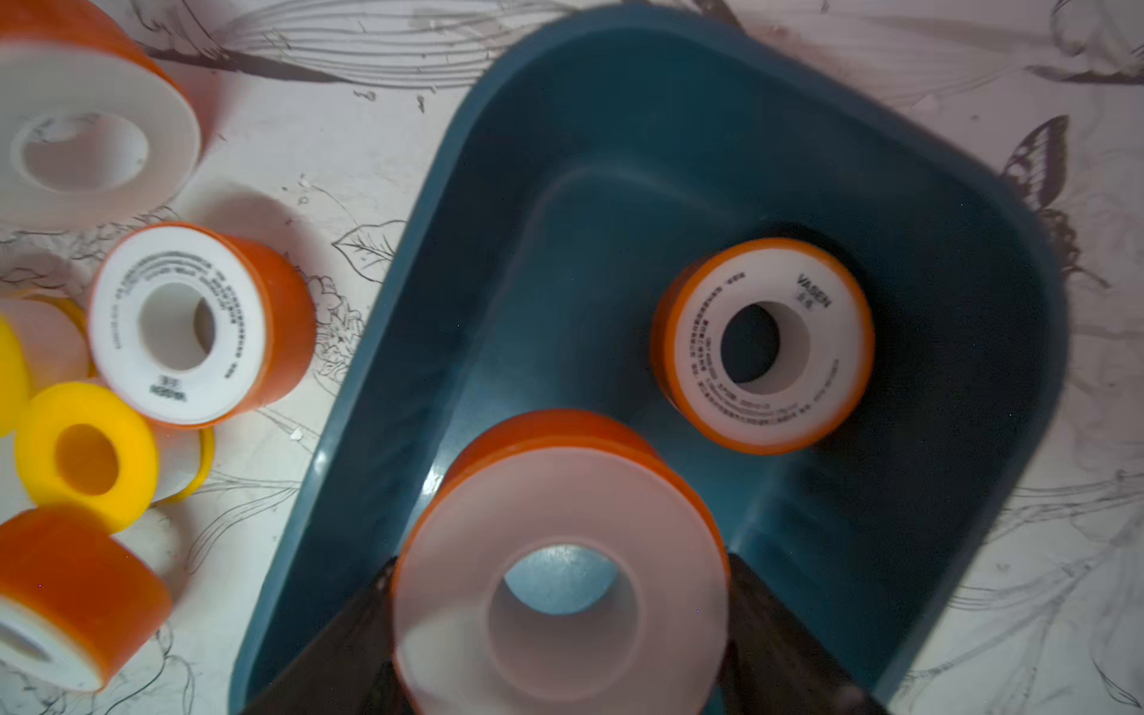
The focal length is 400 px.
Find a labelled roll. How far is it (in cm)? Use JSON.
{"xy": [772, 413], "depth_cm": 14.1}
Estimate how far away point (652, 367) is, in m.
0.165
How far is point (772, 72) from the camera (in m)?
0.096
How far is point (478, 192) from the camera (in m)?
0.121
